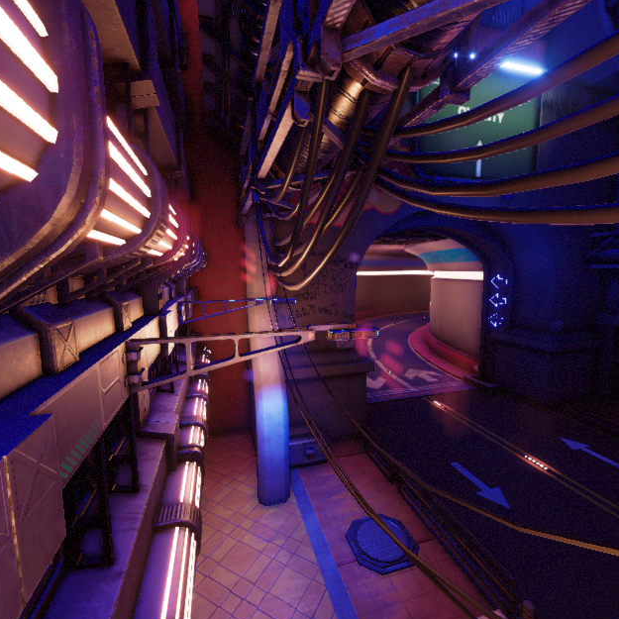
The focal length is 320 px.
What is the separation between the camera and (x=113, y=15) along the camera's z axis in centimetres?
401

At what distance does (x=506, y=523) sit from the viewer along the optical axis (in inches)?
76.8

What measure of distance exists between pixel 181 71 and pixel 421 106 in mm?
14648

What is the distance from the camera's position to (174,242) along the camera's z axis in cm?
430

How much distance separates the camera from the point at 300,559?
31.0ft

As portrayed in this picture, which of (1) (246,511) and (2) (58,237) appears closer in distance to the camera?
(2) (58,237)

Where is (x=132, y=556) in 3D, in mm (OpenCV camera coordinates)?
(-1990, 2770, 3578)

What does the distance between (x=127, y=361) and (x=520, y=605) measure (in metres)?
11.4

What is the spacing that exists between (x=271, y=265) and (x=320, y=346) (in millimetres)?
5060

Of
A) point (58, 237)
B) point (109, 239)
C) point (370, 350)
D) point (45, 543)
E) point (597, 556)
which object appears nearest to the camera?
point (58, 237)

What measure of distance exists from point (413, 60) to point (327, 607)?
446 inches

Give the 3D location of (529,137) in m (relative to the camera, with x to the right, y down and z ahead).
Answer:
(1.89, -1.48, 2.71)

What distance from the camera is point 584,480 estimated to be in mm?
13059

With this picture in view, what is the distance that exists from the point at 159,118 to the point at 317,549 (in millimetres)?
12324

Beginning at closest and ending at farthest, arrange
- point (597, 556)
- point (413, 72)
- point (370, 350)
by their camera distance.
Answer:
point (413, 72)
point (597, 556)
point (370, 350)

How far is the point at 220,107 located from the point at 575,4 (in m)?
11.5

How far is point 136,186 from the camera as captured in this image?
214cm

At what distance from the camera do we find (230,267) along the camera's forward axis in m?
16.0

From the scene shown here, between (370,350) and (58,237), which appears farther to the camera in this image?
(370,350)

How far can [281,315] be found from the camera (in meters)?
14.9

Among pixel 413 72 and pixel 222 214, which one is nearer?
pixel 413 72

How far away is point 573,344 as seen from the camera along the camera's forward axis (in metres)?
19.5

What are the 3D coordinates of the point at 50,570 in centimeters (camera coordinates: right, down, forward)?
(-250, 252, 307)
